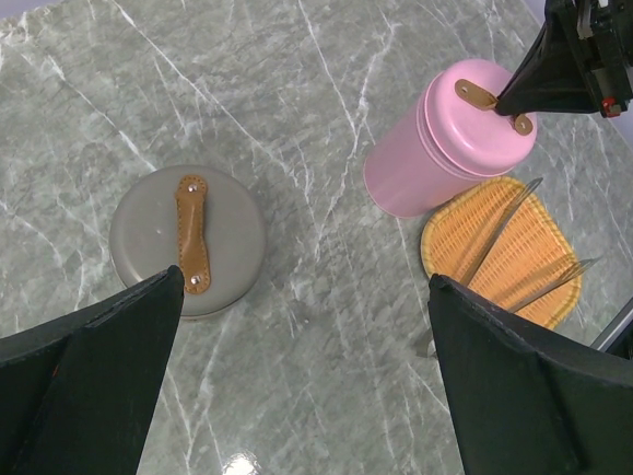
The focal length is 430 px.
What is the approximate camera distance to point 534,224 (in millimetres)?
559

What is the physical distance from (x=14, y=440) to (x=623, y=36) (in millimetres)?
340

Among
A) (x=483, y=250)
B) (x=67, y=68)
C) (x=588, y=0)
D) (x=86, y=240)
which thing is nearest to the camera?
(x=588, y=0)

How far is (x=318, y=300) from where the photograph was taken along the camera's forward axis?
0.475m

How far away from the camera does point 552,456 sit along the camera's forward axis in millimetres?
70

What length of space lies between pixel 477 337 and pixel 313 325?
37.3 centimetres

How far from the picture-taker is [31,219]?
41.5cm

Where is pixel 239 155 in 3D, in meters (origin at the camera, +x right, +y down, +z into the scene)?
(-0.087, -0.093, 0.488)

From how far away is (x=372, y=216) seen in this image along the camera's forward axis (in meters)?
0.516

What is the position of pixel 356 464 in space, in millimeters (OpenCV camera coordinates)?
(42, 237, 447)

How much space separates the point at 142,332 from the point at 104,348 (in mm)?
20

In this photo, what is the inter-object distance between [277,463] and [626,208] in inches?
24.18

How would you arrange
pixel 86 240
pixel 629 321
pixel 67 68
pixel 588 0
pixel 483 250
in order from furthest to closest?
pixel 629 321 → pixel 483 250 → pixel 67 68 → pixel 86 240 → pixel 588 0

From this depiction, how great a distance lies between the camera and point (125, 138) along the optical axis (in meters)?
0.457

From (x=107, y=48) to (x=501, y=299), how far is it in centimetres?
54.7

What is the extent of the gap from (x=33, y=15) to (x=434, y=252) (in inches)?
20.38

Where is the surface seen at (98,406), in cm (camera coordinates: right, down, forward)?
(-4.9, 3.8, 9.6)

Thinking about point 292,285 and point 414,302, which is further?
point 414,302

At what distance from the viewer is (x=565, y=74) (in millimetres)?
306

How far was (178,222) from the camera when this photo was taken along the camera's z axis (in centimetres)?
28.2

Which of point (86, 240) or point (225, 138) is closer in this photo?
point (86, 240)

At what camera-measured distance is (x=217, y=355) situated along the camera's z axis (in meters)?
0.433

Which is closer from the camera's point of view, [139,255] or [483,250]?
[139,255]
